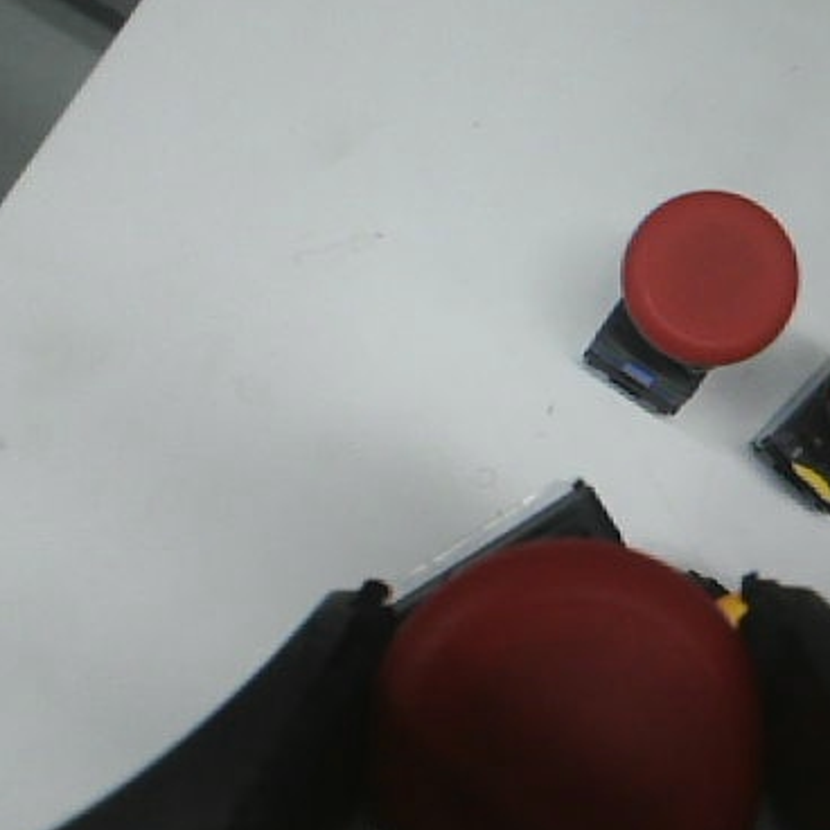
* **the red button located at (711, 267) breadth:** 3.7 cm.
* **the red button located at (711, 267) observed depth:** 23.4 cm.
